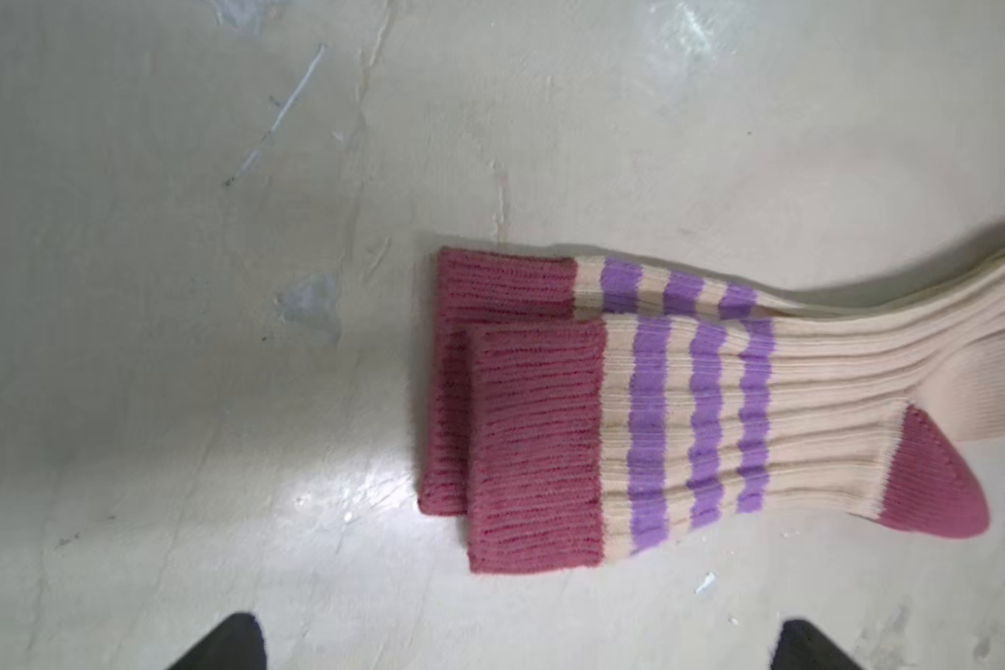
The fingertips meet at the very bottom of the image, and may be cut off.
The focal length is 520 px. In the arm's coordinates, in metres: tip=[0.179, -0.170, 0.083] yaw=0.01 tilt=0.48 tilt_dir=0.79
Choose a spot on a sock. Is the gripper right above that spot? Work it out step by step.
Sock: pixel (643, 421)
Where the gripper would land: (460, 502)
Gap right in the picture ≈ 0.061 m
Gap up in the picture ≈ 0.018 m
Picture right, in the arm's axes = (cos(yaw), sin(yaw)) = (cos(0.01), sin(0.01)) = (1.000, 0.010)
Picture up, in the arm's axes = (-sin(yaw), cos(yaw)) = (-0.010, 1.000)
Move = gap right × picture right + gap up × picture up = 0.061 × (1.000, 0.010) + 0.018 × (-0.010, 1.000) = (0.061, 0.019) m
New position = tip + move = (0.179, -0.170) + (0.061, 0.019) = (0.240, -0.151) m
Distance to move = √(0.061² + 0.019²) = 0.064 m
Lined up (within 0.02 m)? 0.064 ≥ 0.02, so no
